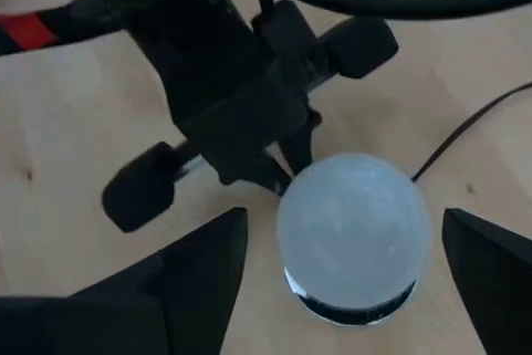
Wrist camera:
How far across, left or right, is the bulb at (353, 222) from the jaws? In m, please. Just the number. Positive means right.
0.005

